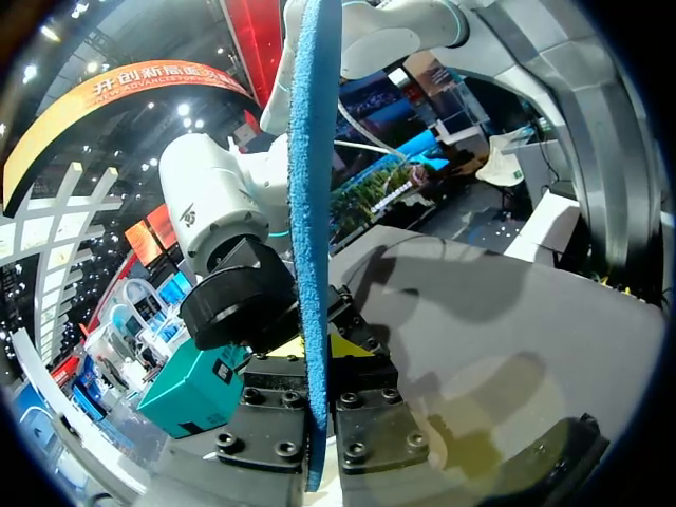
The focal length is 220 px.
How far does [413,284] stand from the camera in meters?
0.427

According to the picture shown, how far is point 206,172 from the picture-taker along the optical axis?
7.69 inches

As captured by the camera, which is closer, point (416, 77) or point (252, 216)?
point (252, 216)

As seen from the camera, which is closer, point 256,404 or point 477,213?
point 256,404

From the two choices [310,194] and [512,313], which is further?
[512,313]

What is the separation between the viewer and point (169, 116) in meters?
3.256

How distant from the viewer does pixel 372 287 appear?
52.5cm

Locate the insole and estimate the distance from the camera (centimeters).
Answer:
(314, 211), 5.1 centimeters

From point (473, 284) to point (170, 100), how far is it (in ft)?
17.540

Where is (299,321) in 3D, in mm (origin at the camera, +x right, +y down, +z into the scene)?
(-25, 54, 170)

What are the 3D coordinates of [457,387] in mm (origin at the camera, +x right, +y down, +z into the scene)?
(145, 153, 191)

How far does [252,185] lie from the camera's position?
255mm

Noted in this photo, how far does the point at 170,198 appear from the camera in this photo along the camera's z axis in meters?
0.192

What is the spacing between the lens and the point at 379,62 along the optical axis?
243 millimetres

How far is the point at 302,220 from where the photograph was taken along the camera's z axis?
0.169 ft

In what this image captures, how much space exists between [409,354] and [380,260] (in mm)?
360

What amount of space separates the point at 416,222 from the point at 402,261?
235.6 centimetres

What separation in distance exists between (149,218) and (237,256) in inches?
266.99
